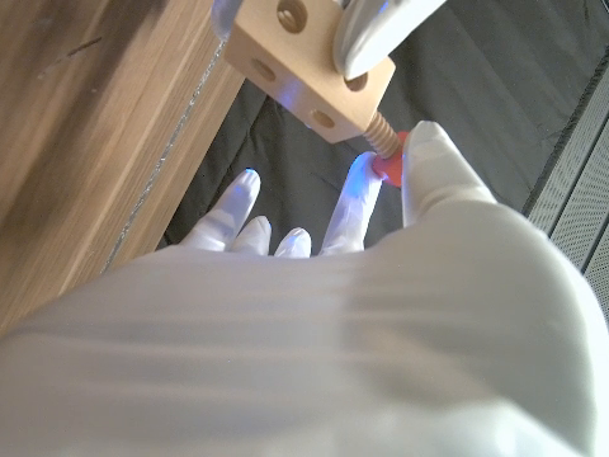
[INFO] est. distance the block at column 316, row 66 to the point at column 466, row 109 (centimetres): 78.4
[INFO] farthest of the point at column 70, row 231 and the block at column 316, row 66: point at column 70, row 231
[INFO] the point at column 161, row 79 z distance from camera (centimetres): 21.0
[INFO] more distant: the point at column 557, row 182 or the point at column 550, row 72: point at column 557, row 182
